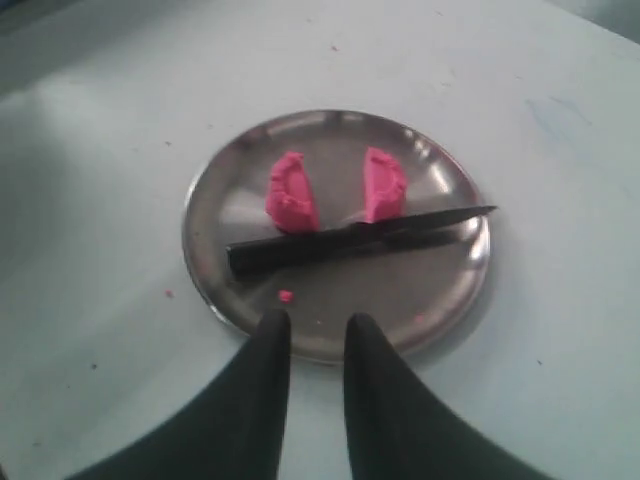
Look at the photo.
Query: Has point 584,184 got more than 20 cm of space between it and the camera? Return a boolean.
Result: True
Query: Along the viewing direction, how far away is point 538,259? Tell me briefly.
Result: Approximately 40.4 cm.
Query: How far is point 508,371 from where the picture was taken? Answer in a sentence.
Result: The camera is 35.1 cm from point 508,371.
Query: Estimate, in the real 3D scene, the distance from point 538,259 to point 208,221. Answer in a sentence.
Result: The distance is about 27.5 cm.
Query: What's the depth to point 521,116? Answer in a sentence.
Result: Point 521,116 sits about 50.2 cm away.
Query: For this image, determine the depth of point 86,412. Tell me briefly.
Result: Approximately 34.1 cm.
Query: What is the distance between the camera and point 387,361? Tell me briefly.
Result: Roughly 9.4 cm.
